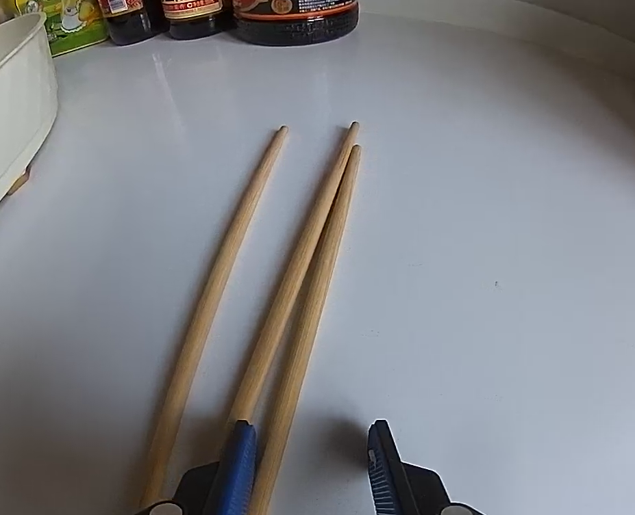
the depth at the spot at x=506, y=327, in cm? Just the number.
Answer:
14
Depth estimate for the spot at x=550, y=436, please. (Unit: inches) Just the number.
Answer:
5
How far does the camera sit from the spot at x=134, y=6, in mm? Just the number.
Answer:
311
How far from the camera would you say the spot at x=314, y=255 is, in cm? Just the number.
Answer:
17
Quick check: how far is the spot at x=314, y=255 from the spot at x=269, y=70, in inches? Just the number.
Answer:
7
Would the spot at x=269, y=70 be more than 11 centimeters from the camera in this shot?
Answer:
Yes
